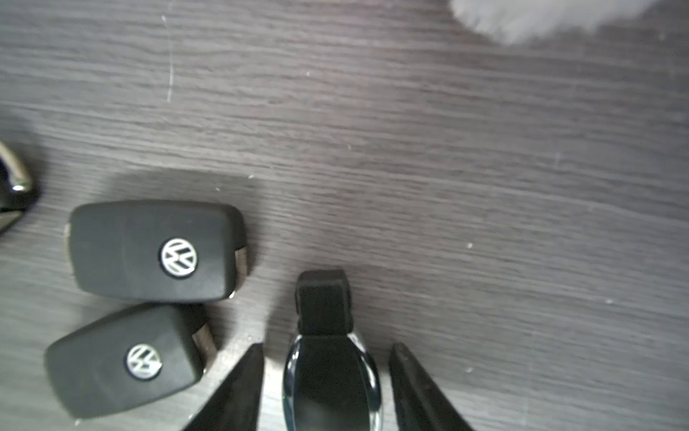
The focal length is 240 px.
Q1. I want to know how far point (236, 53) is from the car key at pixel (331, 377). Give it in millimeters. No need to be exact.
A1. ~112 mm

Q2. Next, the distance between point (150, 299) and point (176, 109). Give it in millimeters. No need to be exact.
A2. ~67 mm

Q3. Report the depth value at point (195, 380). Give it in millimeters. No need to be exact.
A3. ~89 mm

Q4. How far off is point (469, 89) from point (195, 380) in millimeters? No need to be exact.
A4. ~140 mm

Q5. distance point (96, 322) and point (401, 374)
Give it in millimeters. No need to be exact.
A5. ~117 mm

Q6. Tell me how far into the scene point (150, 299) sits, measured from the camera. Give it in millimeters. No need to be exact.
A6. ~87 mm

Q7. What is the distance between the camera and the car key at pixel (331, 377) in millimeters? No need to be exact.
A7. ~78 mm

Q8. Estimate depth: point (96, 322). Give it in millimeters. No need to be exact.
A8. ~94 mm

